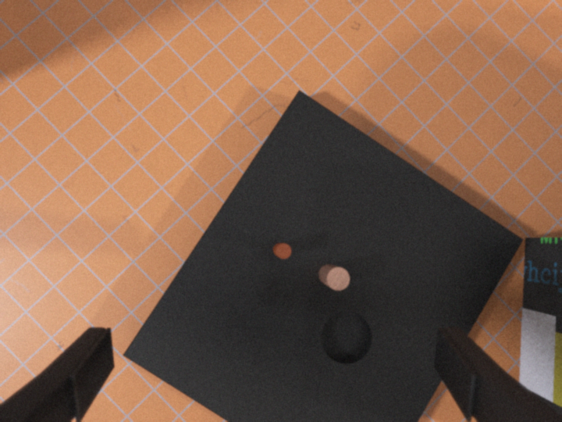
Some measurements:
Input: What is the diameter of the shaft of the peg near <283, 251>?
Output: 0.4 cm
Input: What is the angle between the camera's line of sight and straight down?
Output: 6°
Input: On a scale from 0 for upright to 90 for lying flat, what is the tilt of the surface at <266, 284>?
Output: 90°
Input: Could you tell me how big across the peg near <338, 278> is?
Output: 0.6 cm
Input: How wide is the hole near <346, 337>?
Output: 1.6 cm
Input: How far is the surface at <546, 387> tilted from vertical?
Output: 0°
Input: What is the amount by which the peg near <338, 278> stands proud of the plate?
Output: 1.4 cm
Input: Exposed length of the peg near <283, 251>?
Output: 1.2 cm
